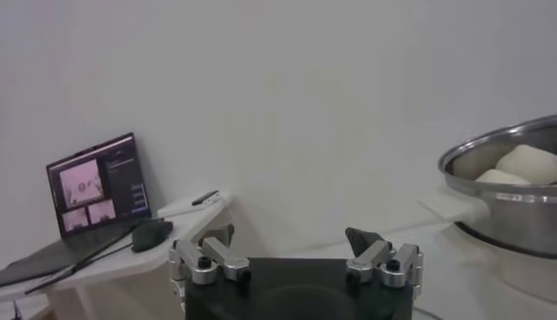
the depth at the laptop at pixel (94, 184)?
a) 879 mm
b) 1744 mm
a
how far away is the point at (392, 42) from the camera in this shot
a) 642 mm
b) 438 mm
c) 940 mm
a
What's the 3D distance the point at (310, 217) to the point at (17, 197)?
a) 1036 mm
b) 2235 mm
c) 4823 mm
a
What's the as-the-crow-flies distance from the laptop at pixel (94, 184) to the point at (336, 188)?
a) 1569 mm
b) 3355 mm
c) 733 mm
c
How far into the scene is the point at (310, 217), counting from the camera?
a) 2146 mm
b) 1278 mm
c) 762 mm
c
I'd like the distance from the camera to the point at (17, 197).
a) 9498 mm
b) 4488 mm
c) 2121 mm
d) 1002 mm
d
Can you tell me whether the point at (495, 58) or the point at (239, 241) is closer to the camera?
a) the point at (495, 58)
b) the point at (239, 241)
a
